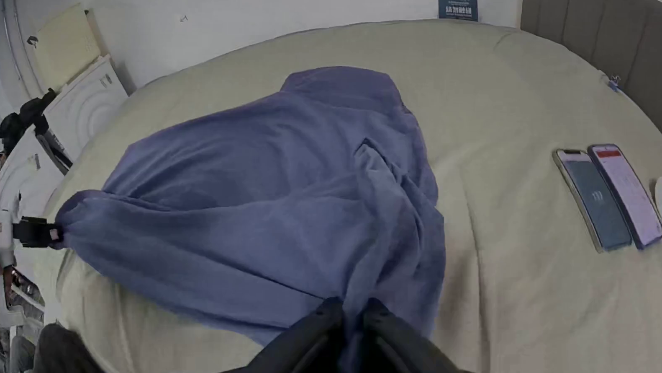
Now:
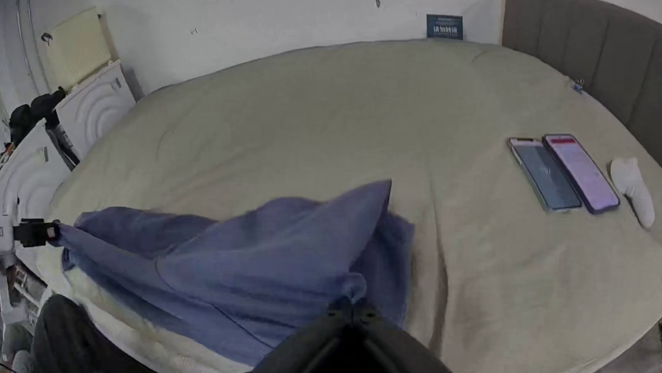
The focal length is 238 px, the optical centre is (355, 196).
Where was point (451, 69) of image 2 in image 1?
[474, 55]
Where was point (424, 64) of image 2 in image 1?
[442, 48]
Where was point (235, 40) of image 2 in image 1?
[228, 25]
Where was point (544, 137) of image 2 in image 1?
[591, 149]
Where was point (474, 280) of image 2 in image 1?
[522, 356]
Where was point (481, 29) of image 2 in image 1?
[498, 10]
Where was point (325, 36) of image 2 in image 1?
[326, 17]
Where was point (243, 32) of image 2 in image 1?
[237, 16]
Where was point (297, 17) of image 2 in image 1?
out of view
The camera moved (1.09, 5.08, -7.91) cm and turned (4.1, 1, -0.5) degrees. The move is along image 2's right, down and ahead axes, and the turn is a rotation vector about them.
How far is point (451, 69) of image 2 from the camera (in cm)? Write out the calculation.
In image 1: (474, 55)
Lens distortion: too large to triangulate
Depth by eye ≈ 53.4 cm
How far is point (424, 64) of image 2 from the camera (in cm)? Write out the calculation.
In image 1: (442, 48)
Lens distortion: too large to triangulate
Depth by eye ≈ 58.3 cm
